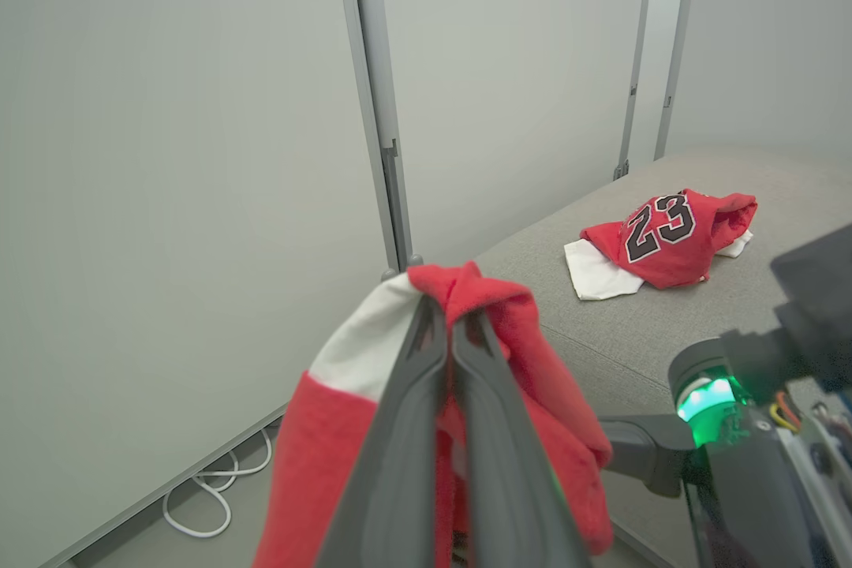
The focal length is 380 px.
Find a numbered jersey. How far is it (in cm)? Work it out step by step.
Pixel: (688, 223)
Opposite edges: (658, 197), (697, 281)
Span in the image = √((697 − 658)² + (281 − 197)²) = 93 px
Actual span ≈ 11.6 cm
Depth = focal length × actual span / span in the image = 380 × 11.6 / 93 = 47.4 cm
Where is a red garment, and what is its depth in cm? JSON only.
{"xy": [565, 420], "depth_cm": 10.5}
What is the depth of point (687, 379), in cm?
16.1
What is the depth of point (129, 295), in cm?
49.8
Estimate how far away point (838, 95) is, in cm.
96.8
